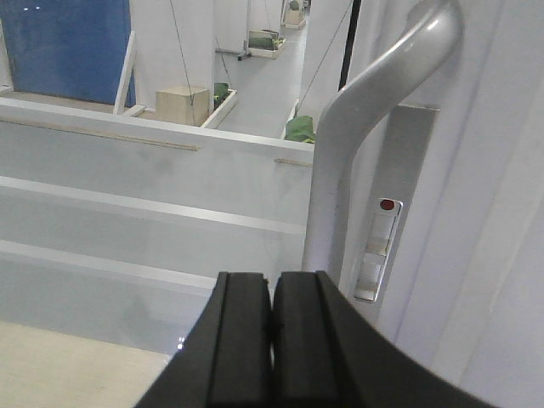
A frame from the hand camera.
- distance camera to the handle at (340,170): 22 cm
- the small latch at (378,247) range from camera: 29 cm
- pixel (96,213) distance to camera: 33 cm
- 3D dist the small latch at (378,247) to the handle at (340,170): 10 cm
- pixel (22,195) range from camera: 33 cm
